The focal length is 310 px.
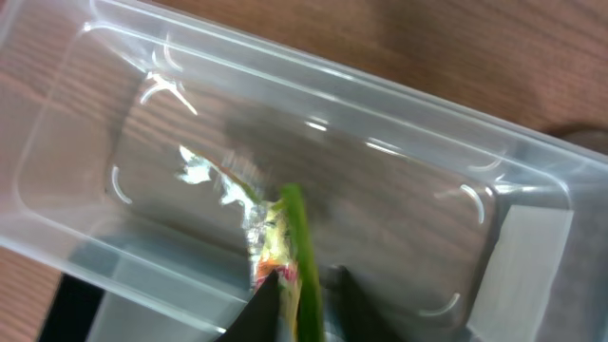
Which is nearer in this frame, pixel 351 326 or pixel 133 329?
pixel 351 326

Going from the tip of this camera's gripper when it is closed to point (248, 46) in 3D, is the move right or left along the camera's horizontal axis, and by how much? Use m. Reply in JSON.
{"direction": "left", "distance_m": 0.027}

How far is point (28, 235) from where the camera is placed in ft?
0.501

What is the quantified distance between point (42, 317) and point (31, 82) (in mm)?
185

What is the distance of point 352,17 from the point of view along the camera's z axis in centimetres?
25.0

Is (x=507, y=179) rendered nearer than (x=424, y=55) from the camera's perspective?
Yes

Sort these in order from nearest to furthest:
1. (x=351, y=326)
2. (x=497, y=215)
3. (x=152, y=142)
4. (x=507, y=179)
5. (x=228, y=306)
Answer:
(x=351, y=326)
(x=228, y=306)
(x=507, y=179)
(x=497, y=215)
(x=152, y=142)

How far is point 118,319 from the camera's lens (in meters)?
0.234

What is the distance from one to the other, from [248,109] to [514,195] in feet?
0.661

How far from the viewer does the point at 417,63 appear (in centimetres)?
24.4

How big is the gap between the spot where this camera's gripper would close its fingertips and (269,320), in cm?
3.4

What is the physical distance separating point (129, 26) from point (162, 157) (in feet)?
0.329

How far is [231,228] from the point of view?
238mm

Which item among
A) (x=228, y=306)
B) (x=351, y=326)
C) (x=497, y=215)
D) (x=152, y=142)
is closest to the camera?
(x=351, y=326)

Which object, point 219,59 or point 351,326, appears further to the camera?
point 219,59

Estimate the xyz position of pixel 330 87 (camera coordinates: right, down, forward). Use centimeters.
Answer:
(1.2, -4.4, 16.2)

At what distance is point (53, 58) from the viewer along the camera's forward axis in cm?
18.0

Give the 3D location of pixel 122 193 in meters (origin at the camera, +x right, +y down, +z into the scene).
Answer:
(-0.147, 0.017, 0.245)

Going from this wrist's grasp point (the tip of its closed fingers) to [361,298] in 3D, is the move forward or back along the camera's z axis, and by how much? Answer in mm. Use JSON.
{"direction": "back", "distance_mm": 26}

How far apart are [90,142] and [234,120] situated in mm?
117

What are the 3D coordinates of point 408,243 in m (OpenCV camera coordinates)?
(0.076, 0.054, 0.231)

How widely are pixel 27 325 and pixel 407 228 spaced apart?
0.305 meters

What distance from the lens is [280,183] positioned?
23.9cm

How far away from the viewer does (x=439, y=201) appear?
0.761ft

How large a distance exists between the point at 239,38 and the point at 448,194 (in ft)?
0.597

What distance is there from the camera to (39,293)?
0.791 feet

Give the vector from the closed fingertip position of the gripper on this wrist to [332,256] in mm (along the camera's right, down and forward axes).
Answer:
(20, 31, 138)
